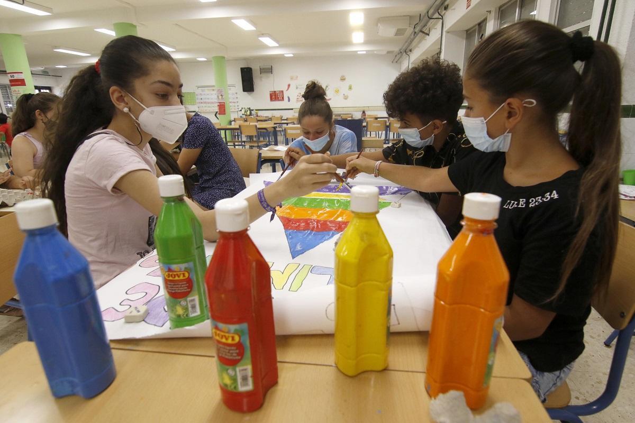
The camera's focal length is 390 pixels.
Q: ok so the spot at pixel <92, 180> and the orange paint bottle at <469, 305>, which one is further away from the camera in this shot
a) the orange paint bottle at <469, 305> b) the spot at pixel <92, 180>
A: b
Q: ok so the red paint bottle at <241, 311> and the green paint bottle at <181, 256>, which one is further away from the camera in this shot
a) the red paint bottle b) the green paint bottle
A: b
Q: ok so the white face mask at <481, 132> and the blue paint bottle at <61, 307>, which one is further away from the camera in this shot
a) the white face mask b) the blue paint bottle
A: a
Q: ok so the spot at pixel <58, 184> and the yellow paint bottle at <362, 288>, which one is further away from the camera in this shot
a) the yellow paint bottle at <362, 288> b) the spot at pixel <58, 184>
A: b
